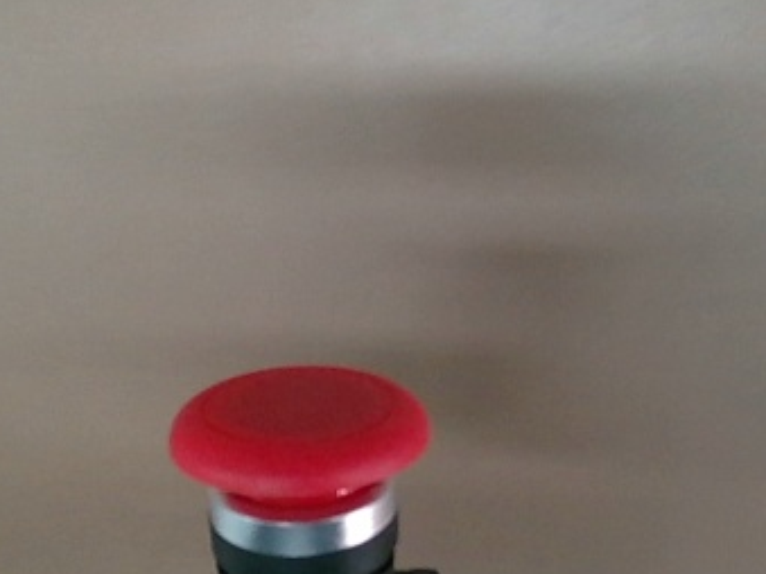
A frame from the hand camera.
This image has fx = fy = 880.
required jaw opening for the red-capped button at (290,439):
4 cm
